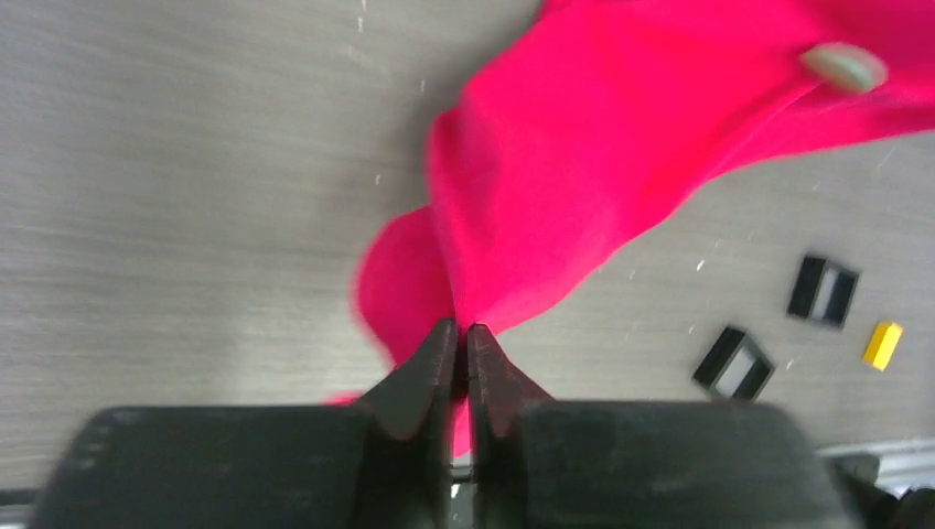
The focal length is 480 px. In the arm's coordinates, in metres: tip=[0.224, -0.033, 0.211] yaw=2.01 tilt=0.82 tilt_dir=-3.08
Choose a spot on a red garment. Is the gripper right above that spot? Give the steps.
Red garment: pixel (647, 94)
Going straight down, the gripper lands at: (357, 260)
Error right in the image: about 0.196 m
Error up in the image: about 0.117 m
Image right, in the arm's axes = (cos(yaw), sin(yaw)) = (cos(2.01), sin(2.01)) = (-0.425, 0.905)
Image up, in the arm's axes = (-sin(yaw), cos(yaw)) = (-0.905, -0.425)
Move = error right * image right + error up * image up = 0.196 * (-0.425, 0.905) + 0.117 * (-0.905, -0.425) = (-0.189, 0.128) m
Target = tip + move = (0.224, -0.033) + (-0.189, 0.128) = (0.035, 0.095) m
Distance to move = sqrt((-0.189)^2 + 0.128^2) = 0.228 m
Lined up (within 0.02 m)? 0.228 >= 0.02, so no
